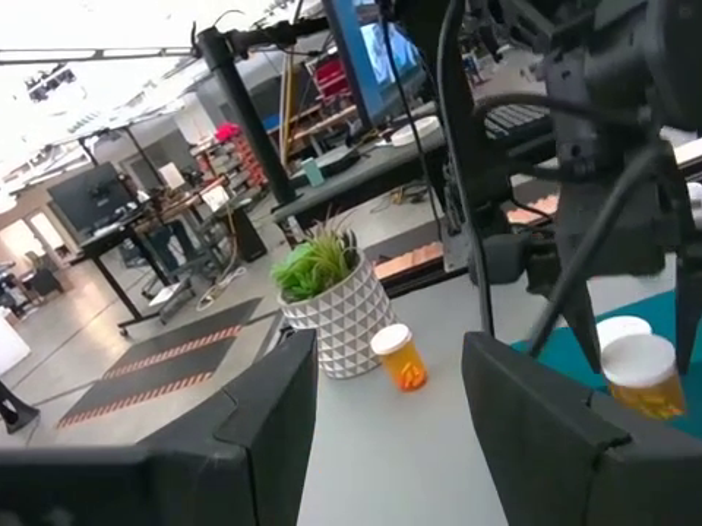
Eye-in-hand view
Robot self-check: advance 61 centimetres in gripper direction; still short of the white cap at column 392, row 336? Answer yes or no. No
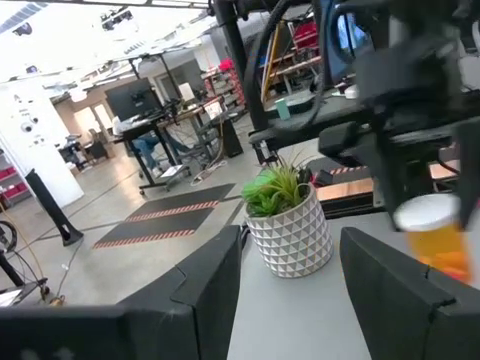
Robot self-check: advance 30 centimetres in gripper direction; still short of the white cap at column 427, row 213? Answer yes or no. No
